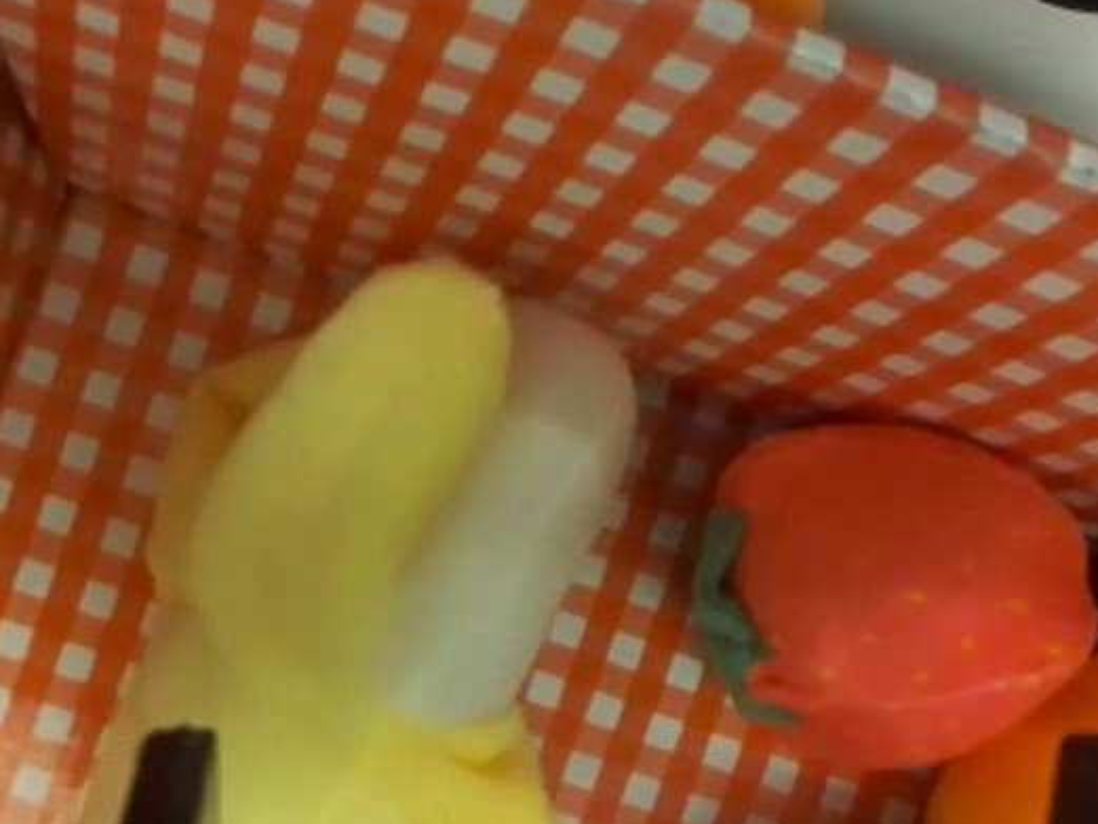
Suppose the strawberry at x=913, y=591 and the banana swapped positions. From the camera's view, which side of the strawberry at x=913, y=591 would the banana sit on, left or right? Right
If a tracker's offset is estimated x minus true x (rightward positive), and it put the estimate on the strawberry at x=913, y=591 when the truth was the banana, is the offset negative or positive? Positive
